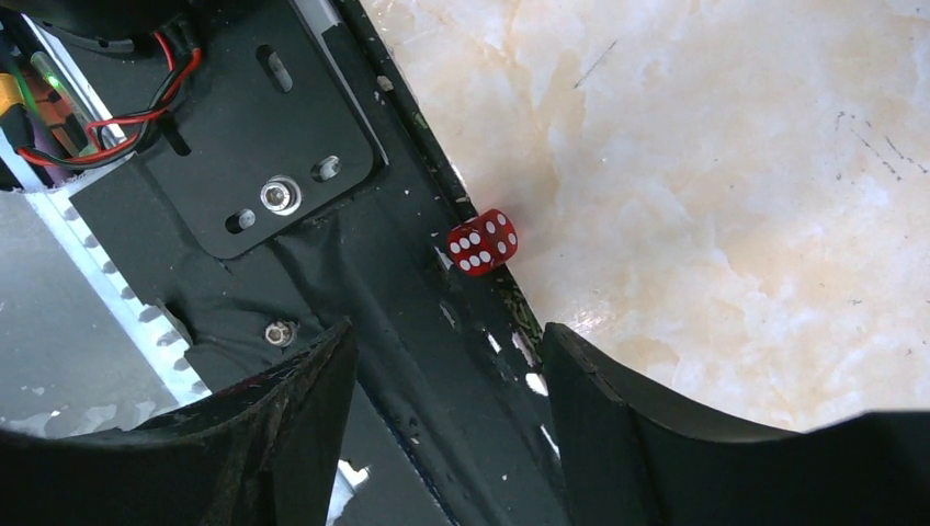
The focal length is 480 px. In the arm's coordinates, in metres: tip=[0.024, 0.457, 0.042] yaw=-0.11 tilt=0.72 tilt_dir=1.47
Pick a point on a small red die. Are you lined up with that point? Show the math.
Small red die: at (483, 238)
Going straight down, the gripper lands at: (455, 309)
Offset right in the image ≈ 0.009 m
Offset up in the image ≈ 0.028 m
Image right, in the arm's axes = (cos(yaw), sin(yaw)) = (cos(-0.11), sin(-0.11)) = (0.994, -0.110)
Image up, in the arm's axes = (-sin(yaw), cos(yaw)) = (0.110, 0.994)
Move = offset right × image right + offset up × image up = 0.009 × (0.994, -0.110) + 0.028 × (0.110, 0.994) = (0.012, 0.027) m
Target = tip + move = (0.024, 0.457) + (0.012, 0.027) = (0.036, 0.484) m
Distance to move = √(0.012² + 0.027²) = 0.030 m
Lined up (within 0.02 m)? 0.030 ≥ 0.02, so no
